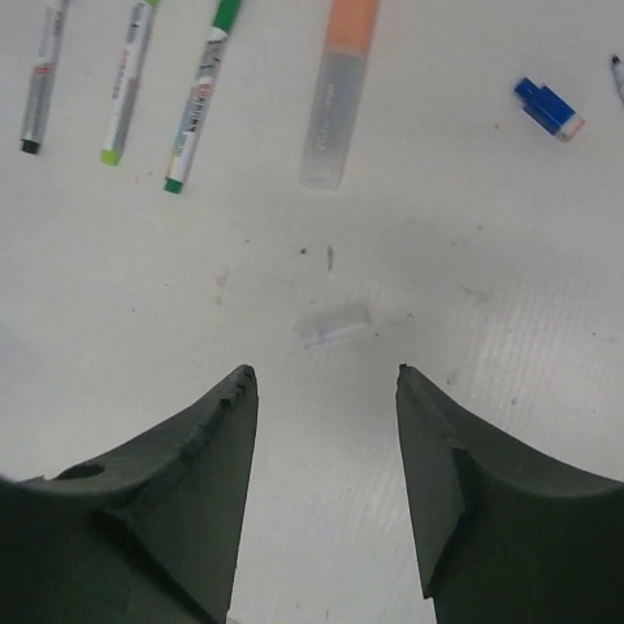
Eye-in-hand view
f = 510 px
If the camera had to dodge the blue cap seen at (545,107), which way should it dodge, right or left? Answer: Left.
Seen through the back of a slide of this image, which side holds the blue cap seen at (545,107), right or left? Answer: Left.
